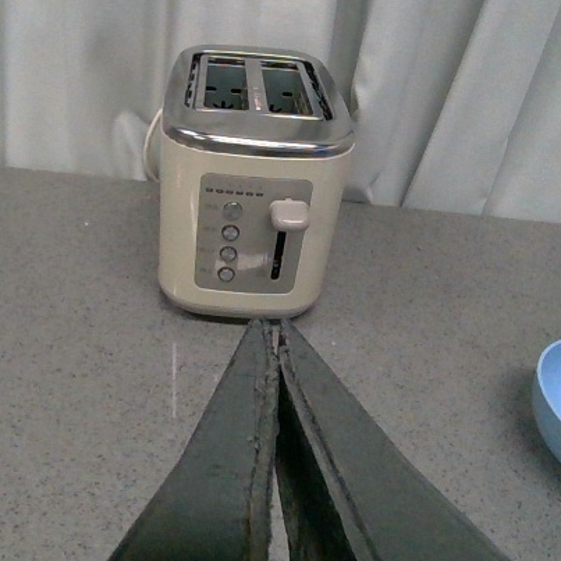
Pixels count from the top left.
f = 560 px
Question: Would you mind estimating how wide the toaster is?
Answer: 14.2 cm

